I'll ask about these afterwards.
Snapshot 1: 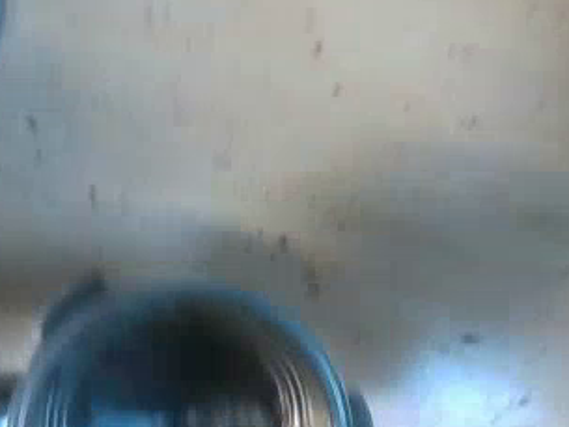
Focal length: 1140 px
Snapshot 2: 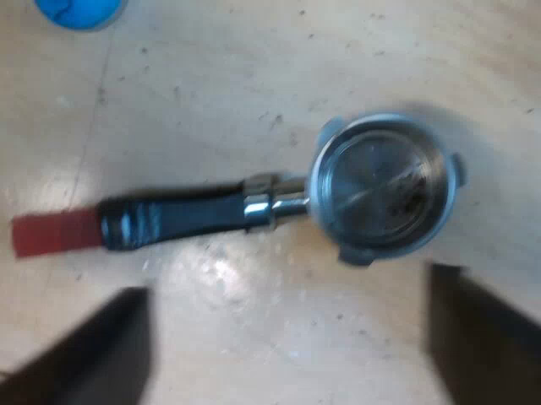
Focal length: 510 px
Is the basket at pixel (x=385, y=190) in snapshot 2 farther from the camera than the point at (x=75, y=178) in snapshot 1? nope
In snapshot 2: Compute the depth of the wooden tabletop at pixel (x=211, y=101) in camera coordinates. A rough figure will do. approx. 10 inches
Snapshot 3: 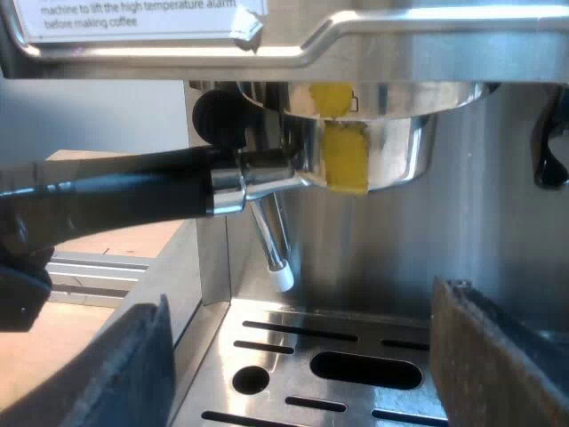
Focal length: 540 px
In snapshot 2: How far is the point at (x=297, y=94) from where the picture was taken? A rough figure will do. approx. 10 inches
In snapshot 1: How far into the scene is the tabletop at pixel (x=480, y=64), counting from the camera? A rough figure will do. approx. 11 inches
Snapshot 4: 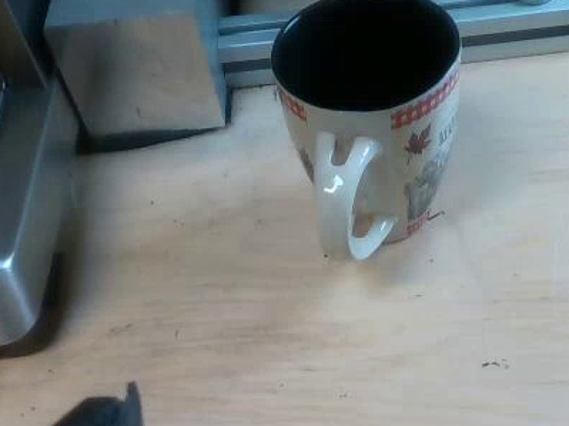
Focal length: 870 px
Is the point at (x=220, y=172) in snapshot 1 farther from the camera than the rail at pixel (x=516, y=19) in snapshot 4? nope
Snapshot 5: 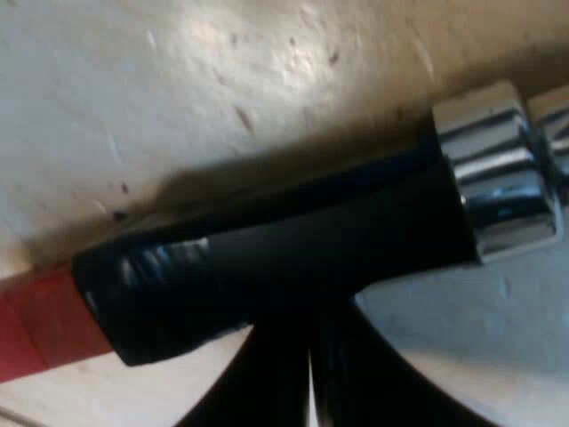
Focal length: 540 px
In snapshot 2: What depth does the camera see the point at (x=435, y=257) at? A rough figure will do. approx. 10 inches
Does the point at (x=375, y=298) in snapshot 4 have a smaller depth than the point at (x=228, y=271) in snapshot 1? nope
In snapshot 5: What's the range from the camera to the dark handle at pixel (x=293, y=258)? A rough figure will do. approx. 4 inches
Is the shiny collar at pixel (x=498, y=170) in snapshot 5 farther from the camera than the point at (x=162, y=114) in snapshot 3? nope
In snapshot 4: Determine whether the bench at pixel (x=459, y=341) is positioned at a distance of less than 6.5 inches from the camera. nope
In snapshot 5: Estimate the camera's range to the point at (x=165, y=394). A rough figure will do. approx. 6 inches
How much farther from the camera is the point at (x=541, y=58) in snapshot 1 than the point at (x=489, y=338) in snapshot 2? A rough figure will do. 8 inches
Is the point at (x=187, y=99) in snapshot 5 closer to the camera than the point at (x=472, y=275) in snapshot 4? yep
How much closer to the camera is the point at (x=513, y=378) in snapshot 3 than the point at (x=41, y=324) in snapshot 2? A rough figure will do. 8 inches
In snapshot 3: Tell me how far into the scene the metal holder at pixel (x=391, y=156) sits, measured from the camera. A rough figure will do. approx. 8 inches
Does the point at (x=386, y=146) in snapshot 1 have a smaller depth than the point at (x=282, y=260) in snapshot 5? nope
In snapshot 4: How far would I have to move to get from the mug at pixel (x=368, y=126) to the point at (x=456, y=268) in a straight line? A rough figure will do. approx. 4 inches
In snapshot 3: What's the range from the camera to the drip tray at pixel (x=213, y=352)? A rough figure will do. approx. 12 inches
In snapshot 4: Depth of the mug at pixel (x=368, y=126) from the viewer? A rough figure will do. approx. 14 inches
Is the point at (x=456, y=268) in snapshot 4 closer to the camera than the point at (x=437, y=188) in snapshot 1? nope
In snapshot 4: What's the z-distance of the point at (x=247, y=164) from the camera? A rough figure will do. approx. 19 inches
